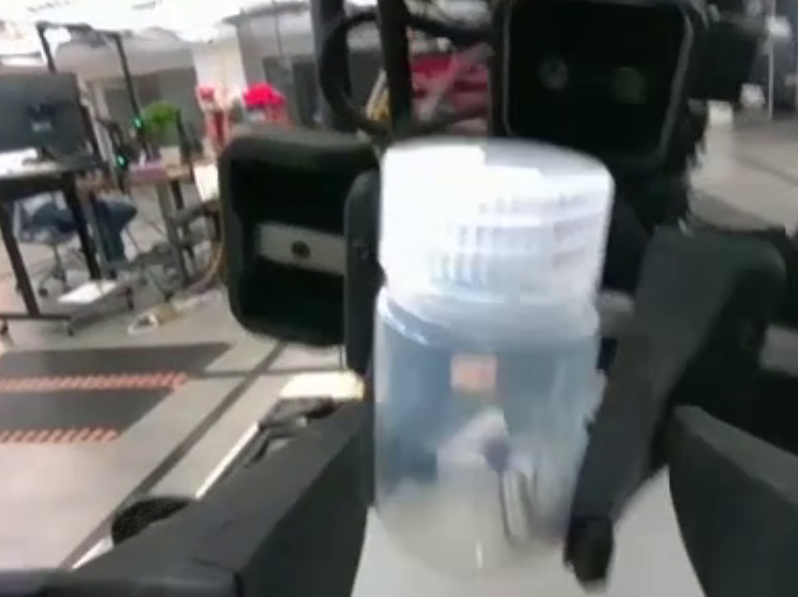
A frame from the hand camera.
> What is the separation between the fingertips and the small bottle seen at x=492, y=204?
A) 72 millimeters
B) 38 millimeters
B
